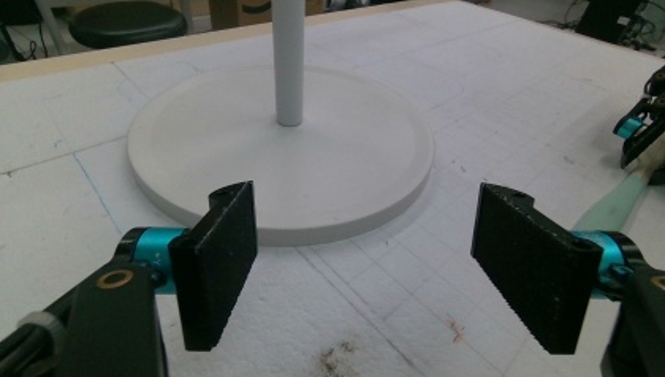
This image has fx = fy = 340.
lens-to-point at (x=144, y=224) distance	180 millimeters
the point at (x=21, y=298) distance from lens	144 millimeters
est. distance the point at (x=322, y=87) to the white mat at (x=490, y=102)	166 millimeters
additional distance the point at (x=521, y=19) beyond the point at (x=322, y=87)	312 millimeters
